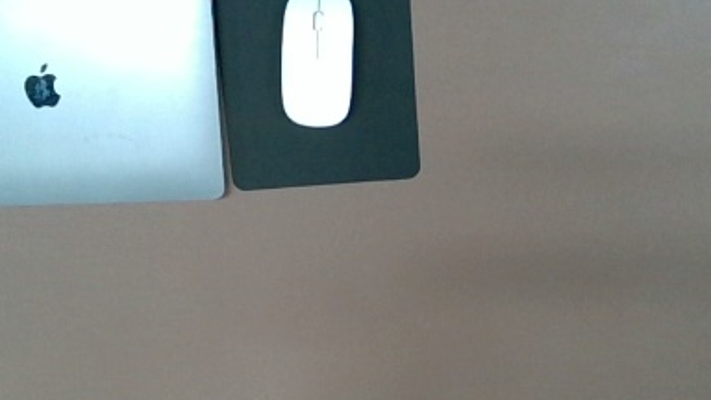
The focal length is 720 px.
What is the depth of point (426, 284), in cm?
64.7
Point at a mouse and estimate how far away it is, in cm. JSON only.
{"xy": [317, 15], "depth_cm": 58.4}
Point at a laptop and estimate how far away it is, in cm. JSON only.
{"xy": [37, 78], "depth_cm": 60.6}
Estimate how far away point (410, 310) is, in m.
0.65
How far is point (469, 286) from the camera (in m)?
0.65
